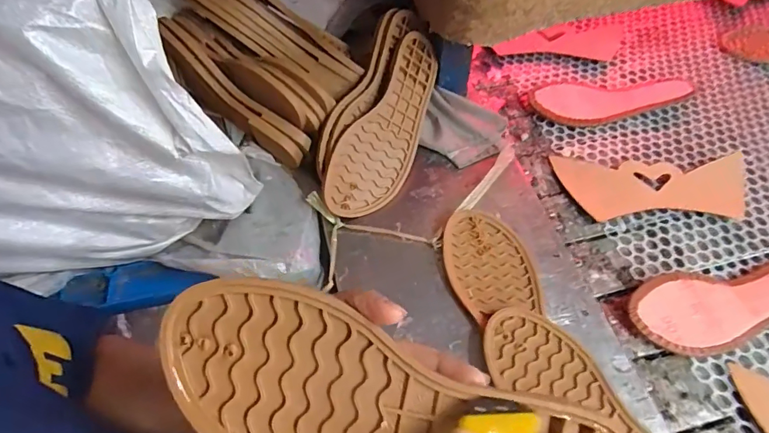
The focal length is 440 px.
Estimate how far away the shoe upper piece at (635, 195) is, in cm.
52.5
